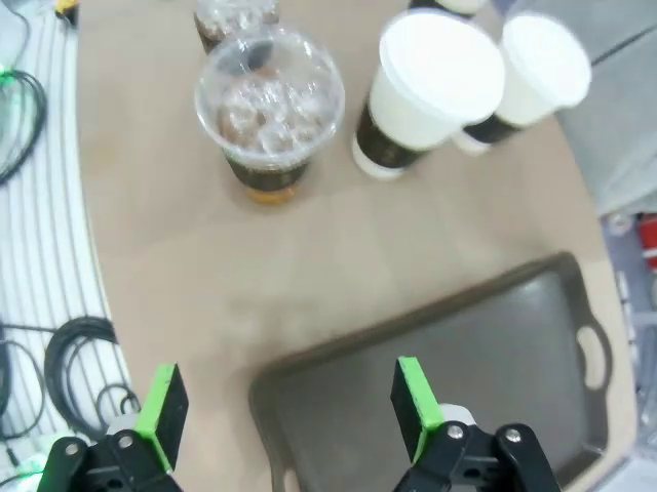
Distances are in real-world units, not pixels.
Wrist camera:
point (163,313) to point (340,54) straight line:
334 mm
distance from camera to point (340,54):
384 mm
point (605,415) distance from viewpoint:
351 mm
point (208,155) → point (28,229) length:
352 mm
